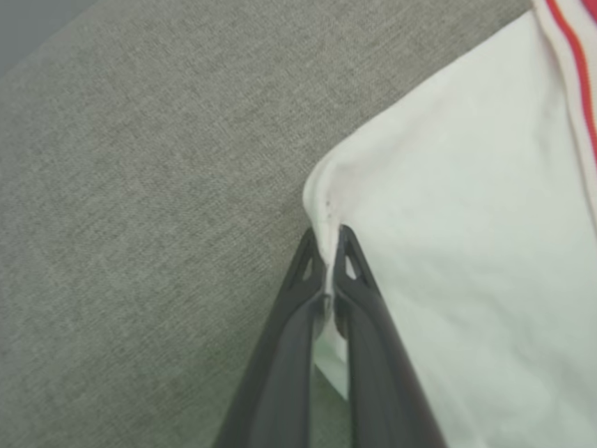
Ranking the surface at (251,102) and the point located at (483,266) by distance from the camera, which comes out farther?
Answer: The surface at (251,102)
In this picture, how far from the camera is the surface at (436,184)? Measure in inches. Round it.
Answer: Roughly 4 in
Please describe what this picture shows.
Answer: Dark gripper fingers are holding a fold of white cloth with a red stripe near its edge, above a grey textured surface.
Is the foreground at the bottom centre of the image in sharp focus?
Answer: No, it is blurred.
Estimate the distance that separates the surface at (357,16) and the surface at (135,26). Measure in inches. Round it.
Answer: Roughly 4 in
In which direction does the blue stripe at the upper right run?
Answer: The stripe there is red, not blue; it runs roughly downward.
